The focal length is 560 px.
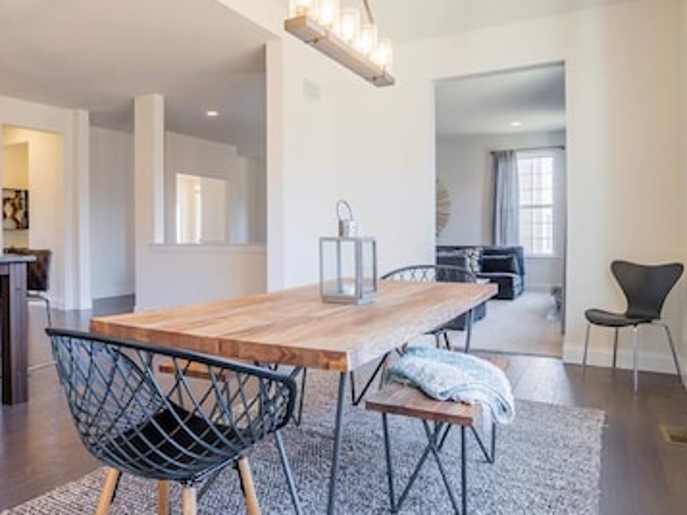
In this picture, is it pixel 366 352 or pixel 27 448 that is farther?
pixel 27 448

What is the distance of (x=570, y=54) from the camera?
15.1 ft

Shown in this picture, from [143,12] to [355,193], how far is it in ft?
8.01

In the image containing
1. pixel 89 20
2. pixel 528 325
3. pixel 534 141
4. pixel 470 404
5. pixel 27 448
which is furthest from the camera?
pixel 534 141

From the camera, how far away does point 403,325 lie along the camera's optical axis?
71.7 inches

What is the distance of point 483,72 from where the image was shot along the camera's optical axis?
16.1 ft

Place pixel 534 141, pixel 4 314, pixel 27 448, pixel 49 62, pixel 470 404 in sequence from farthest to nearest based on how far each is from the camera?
pixel 534 141, pixel 49 62, pixel 4 314, pixel 27 448, pixel 470 404

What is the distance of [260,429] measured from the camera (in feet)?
4.55

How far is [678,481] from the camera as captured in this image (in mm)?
2530

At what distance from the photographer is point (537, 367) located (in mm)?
4436

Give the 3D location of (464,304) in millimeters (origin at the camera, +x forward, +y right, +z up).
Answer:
(2421, 474, -188)

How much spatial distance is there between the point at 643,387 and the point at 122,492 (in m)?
3.33

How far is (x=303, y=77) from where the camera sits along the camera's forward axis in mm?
4989

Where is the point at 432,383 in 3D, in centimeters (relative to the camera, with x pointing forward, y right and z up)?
(196, 28, -42)

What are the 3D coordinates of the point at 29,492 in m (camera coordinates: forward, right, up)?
(2.05, -1.22, -0.92)

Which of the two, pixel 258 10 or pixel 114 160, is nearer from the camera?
pixel 258 10

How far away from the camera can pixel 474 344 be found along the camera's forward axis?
5.22 m

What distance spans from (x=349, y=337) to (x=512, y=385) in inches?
103

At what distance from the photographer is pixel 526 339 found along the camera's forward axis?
5523mm

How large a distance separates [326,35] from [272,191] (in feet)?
8.13

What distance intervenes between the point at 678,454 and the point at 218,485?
6.76 feet

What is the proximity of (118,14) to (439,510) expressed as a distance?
3.78 m

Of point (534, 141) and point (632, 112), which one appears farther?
point (534, 141)
